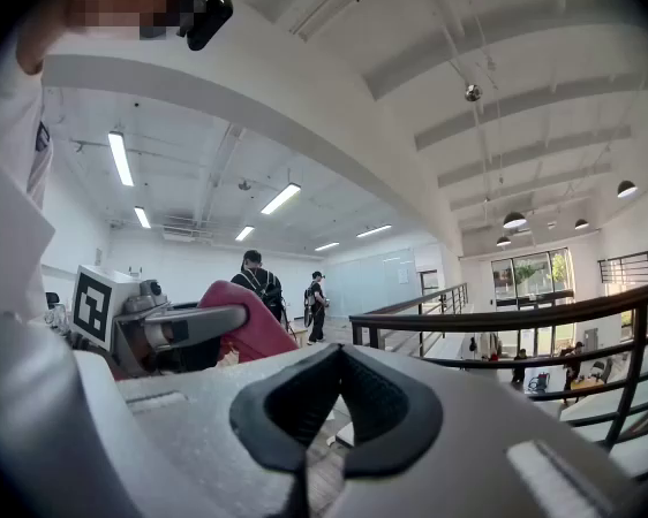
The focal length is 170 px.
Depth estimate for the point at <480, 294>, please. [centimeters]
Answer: approximately 520.7 cm
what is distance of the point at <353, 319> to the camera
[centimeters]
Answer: approximately 103.0 cm
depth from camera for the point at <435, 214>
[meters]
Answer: approximately 2.778 m
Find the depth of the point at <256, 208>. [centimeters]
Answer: approximately 465.0 cm
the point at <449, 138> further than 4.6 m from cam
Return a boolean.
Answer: false
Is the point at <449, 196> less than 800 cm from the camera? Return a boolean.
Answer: true
